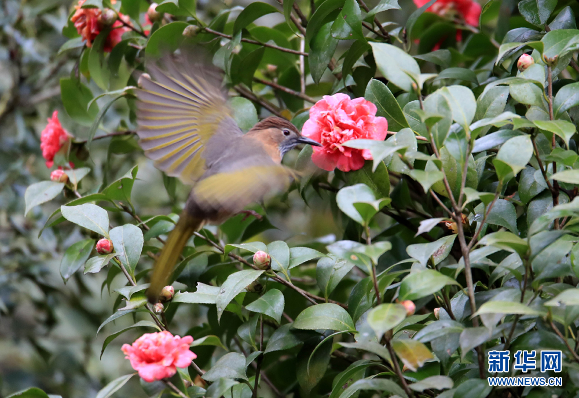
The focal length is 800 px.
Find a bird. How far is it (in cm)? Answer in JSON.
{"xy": [206, 148], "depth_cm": 82.9}
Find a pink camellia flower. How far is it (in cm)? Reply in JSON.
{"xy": [342, 129], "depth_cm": 66.6}
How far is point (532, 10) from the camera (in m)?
0.71
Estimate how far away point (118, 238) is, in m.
0.69
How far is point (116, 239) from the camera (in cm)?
68.5
